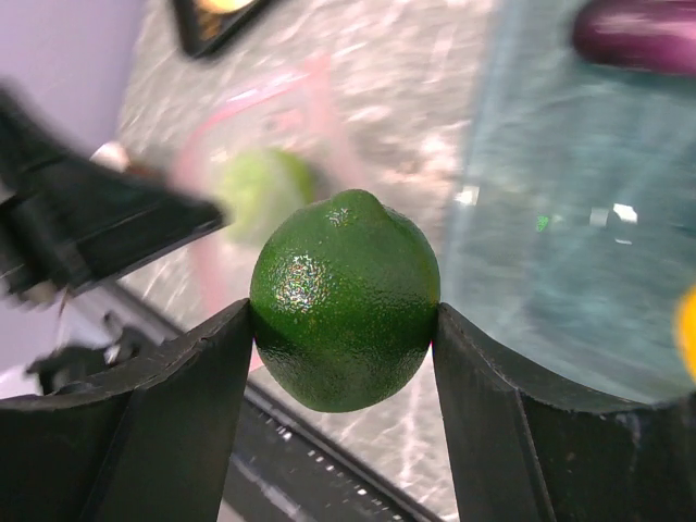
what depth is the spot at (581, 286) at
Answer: ~11.8 in
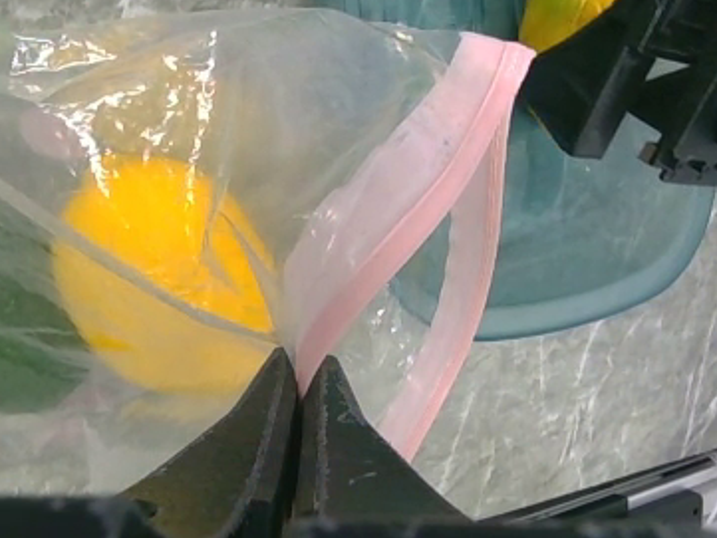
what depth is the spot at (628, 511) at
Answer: ~22.2 in
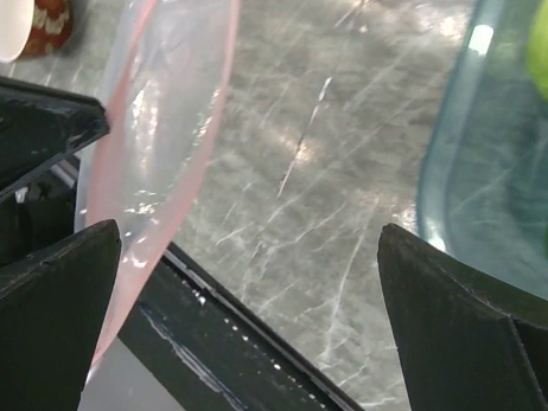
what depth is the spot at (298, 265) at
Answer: ~15.3 in
